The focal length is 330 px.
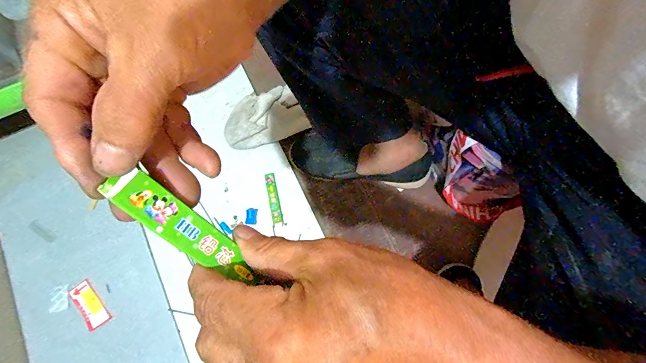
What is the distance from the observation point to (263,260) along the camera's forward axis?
0.533ft

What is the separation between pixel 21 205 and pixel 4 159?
0.10m

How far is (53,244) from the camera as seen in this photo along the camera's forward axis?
0.62 m

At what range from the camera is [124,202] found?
0.480 ft

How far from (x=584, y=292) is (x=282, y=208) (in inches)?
18.80

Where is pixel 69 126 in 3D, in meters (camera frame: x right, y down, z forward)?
(-0.106, -0.023, 0.138)

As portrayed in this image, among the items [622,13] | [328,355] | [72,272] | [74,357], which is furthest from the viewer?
[72,272]

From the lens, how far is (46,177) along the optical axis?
2.164 feet

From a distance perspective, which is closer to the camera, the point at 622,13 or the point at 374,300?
the point at 374,300

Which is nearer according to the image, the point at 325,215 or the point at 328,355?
the point at 328,355

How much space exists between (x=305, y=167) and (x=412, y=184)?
21.1 cm

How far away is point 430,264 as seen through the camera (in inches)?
24.40

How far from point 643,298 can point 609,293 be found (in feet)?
0.07

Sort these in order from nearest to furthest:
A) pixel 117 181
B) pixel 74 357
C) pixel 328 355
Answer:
pixel 328 355, pixel 117 181, pixel 74 357

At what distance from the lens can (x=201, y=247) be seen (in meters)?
0.16

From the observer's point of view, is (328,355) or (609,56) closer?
(328,355)

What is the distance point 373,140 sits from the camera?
549mm

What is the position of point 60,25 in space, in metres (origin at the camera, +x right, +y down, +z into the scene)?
(-0.103, -0.061, 0.130)

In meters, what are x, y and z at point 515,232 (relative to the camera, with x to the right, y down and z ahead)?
(0.349, 0.092, 0.603)

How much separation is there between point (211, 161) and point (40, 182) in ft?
2.24

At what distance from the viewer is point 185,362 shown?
0.61 m

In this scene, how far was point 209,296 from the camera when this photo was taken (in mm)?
140

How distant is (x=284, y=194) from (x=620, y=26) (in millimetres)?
541
